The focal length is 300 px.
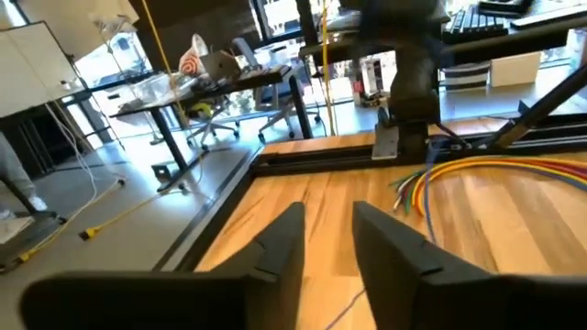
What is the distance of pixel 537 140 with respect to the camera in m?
0.562

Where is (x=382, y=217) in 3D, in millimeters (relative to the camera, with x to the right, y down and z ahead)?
(26, 15, 89)

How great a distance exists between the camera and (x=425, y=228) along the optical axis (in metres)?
0.459

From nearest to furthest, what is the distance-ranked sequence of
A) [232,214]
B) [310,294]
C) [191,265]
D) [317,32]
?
1. [310,294]
2. [191,265]
3. [232,214]
4. [317,32]

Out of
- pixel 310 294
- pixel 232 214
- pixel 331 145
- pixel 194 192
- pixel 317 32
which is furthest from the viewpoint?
pixel 194 192

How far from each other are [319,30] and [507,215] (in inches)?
32.56

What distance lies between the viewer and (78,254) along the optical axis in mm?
2245

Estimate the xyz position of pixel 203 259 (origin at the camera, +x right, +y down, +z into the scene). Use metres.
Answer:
(-0.165, 0.164, 0.527)

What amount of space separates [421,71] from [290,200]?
0.354m

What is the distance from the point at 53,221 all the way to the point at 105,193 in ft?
1.691

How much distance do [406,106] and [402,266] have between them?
0.538m

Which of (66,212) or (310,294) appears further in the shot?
(66,212)

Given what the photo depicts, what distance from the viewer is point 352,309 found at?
0.372 meters

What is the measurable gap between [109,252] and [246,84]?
158.6 cm

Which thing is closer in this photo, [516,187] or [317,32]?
[516,187]

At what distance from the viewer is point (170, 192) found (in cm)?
283.7

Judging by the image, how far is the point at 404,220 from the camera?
486 mm

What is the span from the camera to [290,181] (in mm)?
695

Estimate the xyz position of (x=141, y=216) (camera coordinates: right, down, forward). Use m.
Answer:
(-1.324, 0.420, 2.530)

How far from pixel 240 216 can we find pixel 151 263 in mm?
1636

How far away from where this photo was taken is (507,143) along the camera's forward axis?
22.01 inches

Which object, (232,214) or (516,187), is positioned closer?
(516,187)

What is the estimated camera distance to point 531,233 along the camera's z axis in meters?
0.402
